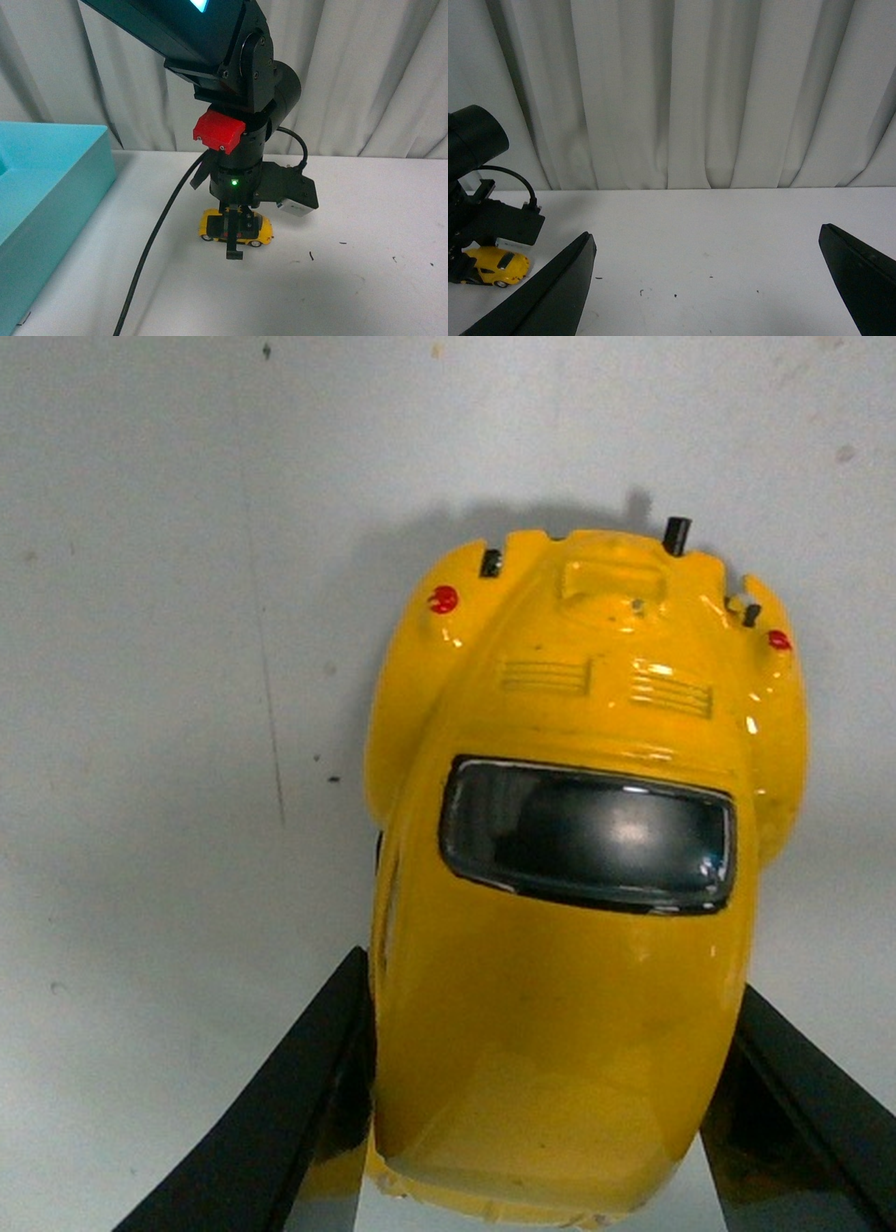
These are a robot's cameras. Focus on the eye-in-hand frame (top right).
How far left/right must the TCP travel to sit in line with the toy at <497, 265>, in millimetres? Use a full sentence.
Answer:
The arm's lateral step to align the jaws with the toy at <497, 265> is 230 millimetres to the left.
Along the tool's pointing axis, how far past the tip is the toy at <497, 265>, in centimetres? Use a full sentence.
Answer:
Along the gripper's pointing direction, the toy at <497, 265> lies ahead of the fingertips by 16.6 centimetres.
